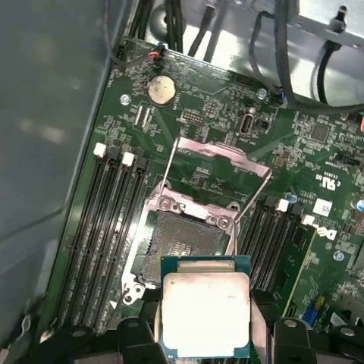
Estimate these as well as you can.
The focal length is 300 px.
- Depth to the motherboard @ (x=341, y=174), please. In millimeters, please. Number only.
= 231
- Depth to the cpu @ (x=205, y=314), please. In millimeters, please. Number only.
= 139
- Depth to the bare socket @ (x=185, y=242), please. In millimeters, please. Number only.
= 233
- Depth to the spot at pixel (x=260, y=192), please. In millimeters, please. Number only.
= 231
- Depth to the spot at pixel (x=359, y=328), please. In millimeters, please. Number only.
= 99
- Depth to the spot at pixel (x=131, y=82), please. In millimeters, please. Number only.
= 224
